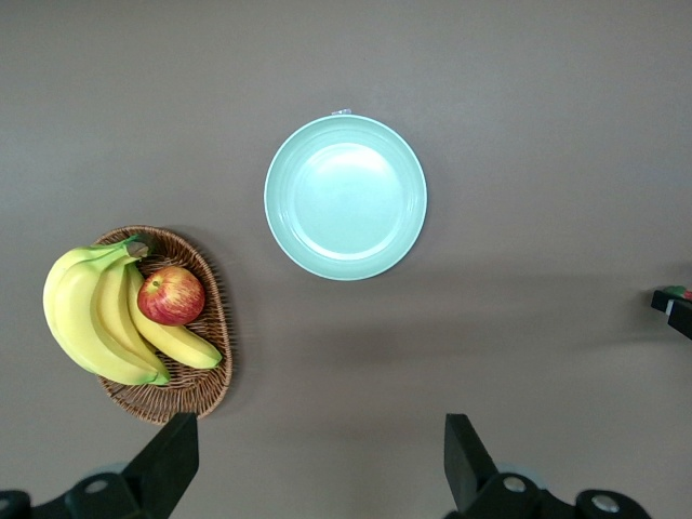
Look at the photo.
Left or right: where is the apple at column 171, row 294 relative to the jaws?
My answer: left.
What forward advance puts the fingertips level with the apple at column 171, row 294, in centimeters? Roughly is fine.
I'd say 34 centimeters.
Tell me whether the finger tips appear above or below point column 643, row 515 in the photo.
In the photo, the finger tips are above point column 643, row 515.
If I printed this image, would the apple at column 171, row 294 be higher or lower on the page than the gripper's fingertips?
The apple at column 171, row 294 is higher in the image.
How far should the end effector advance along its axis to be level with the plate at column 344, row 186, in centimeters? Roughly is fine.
Close to 37 centimeters.
